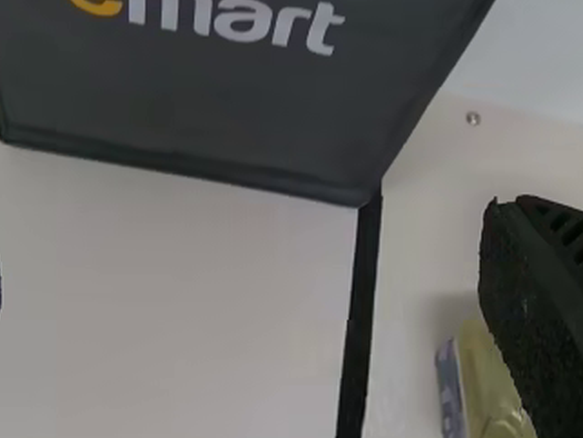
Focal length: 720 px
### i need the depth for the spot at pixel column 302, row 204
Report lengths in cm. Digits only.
56.5

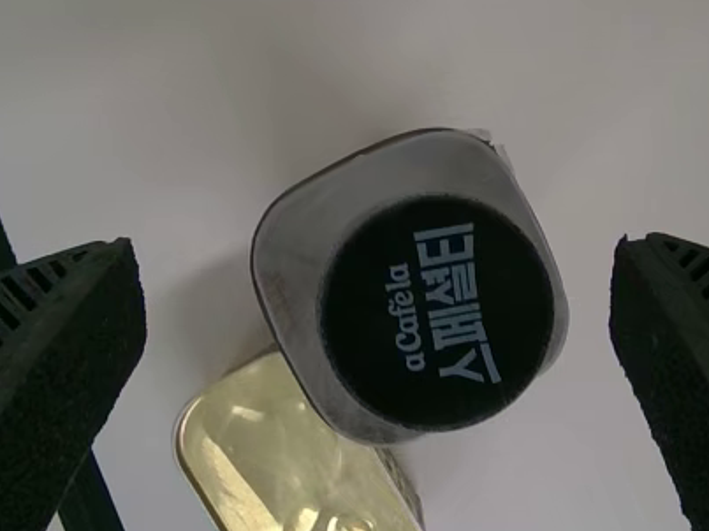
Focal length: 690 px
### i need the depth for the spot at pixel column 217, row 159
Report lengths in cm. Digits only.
27.5

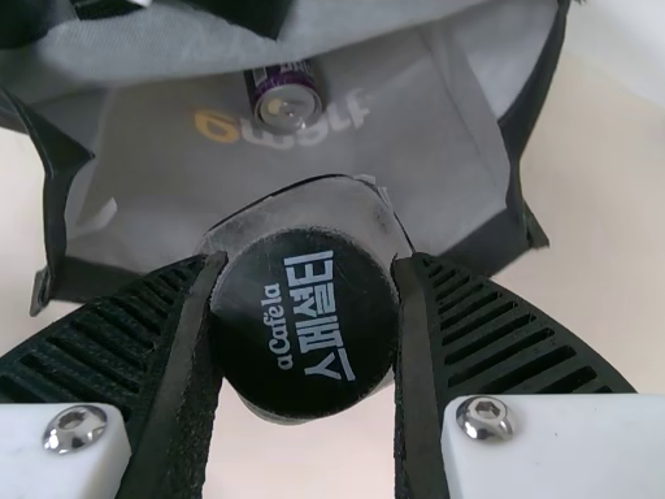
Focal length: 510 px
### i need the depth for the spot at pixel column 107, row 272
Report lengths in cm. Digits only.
36.7

